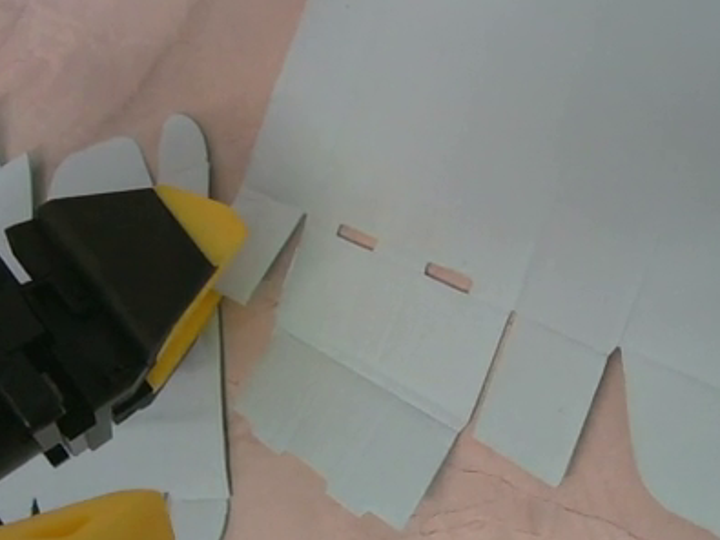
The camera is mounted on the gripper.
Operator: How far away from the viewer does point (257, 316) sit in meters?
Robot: Roughly 0.310 meters
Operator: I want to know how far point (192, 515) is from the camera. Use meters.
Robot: Roughly 0.319 meters
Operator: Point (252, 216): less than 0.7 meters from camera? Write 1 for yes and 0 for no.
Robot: 1
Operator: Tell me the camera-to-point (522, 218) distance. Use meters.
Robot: Roughly 0.238 meters
